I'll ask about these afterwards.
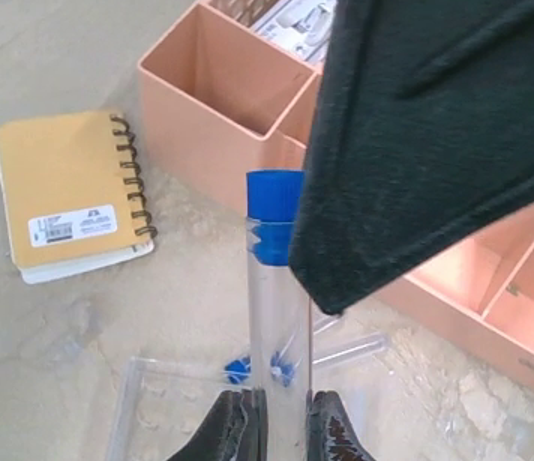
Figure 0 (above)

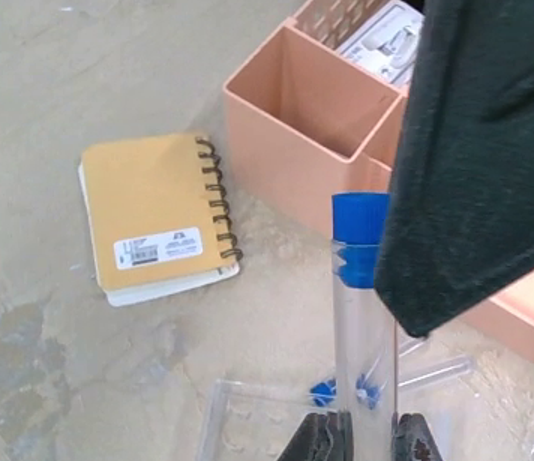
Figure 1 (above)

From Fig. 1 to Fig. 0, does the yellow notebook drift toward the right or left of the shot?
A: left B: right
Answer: A
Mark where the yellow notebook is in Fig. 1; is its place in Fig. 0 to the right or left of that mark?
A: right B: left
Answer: B
